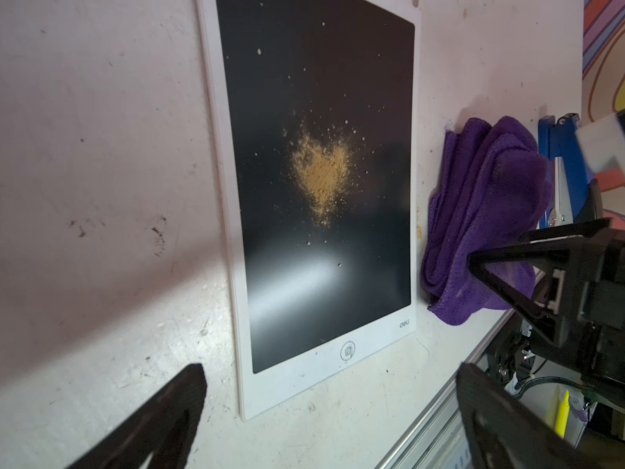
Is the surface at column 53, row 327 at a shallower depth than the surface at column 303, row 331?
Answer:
Yes
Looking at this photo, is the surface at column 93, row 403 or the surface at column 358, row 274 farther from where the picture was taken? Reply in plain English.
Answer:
When the surface at column 93, row 403 and the surface at column 358, row 274 are compared by camera distance, the farther is the surface at column 358, row 274.
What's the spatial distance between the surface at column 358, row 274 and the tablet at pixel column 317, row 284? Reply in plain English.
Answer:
The direct distance between the surface at column 358, row 274 and the tablet at pixel column 317, row 284 works out to 35 millimeters.
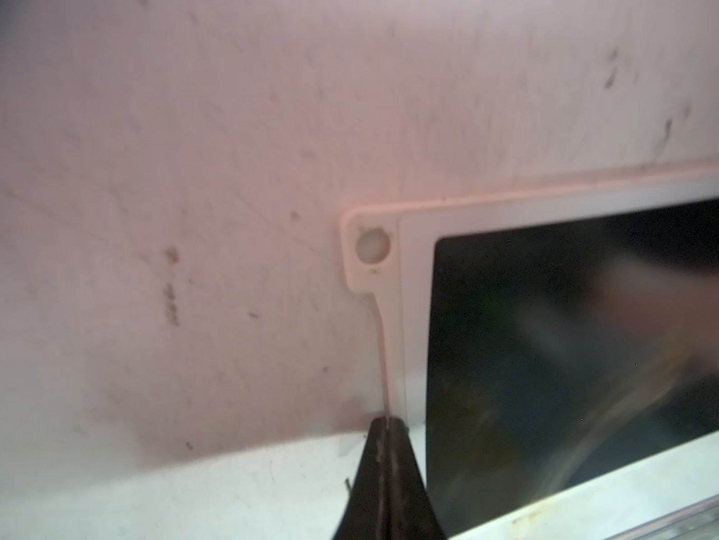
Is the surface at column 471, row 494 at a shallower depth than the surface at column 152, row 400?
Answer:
No
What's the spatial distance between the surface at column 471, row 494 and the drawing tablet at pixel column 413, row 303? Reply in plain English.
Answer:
The direct distance between the surface at column 471, row 494 and the drawing tablet at pixel column 413, row 303 works out to 103 millimeters.
